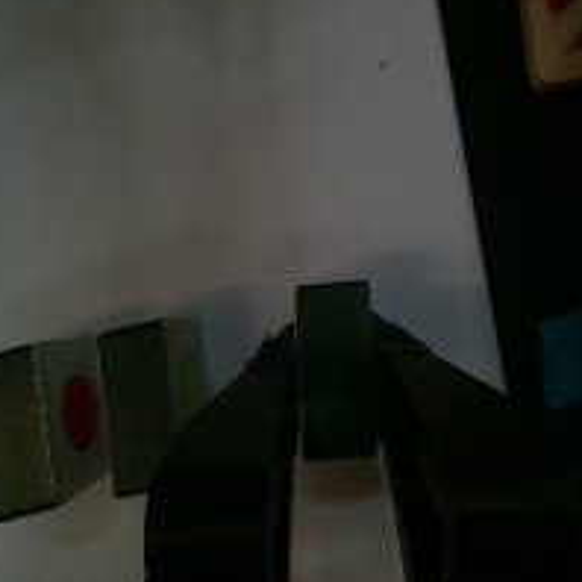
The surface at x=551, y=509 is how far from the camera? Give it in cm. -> ~7cm
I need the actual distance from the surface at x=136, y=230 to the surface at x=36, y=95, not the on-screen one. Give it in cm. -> ~6cm
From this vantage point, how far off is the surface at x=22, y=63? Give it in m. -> ~0.19m
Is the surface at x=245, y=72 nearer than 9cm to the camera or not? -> no
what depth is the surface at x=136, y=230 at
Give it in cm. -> ~18cm
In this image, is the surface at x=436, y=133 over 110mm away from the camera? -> yes
